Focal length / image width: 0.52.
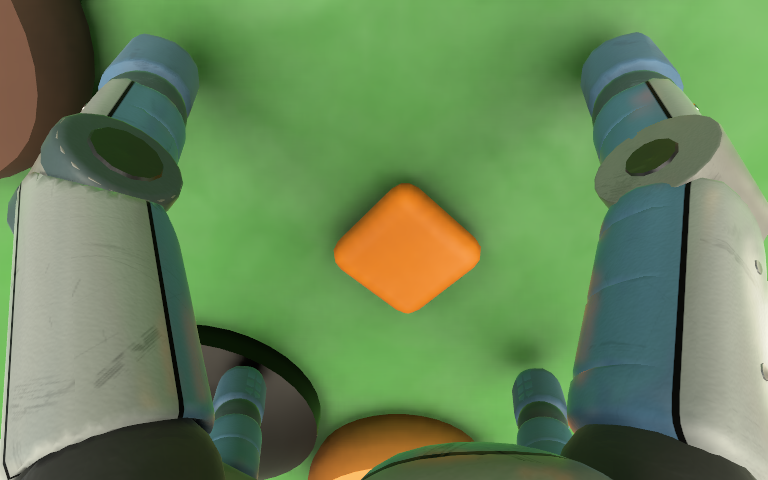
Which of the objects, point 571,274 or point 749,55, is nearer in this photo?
point 749,55

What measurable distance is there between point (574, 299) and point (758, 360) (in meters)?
0.139

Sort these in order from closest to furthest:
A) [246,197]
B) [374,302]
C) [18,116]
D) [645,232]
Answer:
[645,232], [18,116], [246,197], [374,302]

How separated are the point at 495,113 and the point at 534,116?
13mm

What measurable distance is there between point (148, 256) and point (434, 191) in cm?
11.3

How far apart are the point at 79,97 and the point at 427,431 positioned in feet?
0.690

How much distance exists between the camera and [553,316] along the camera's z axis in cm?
18.9

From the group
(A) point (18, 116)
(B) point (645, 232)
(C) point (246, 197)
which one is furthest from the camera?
(C) point (246, 197)

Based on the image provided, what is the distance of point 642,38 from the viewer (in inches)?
4.28

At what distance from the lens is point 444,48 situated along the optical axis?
0.132 m

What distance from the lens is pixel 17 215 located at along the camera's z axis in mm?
64

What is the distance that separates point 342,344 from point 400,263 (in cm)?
6.9

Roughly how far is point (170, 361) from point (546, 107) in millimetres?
134

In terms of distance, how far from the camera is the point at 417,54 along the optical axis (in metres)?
0.133

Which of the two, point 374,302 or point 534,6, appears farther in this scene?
point 374,302

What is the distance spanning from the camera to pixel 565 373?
208mm

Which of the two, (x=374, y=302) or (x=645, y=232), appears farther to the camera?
(x=374, y=302)

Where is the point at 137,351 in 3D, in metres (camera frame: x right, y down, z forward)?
(-0.031, 0.014, 0.052)

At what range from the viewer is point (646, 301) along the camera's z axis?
0.056 metres

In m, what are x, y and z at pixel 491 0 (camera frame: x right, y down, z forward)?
(0.032, -0.072, 0.124)

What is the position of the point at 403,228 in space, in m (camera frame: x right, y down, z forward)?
(0.007, -0.004, 0.149)

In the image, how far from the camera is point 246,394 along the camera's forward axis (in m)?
0.170

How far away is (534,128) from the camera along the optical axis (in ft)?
0.472
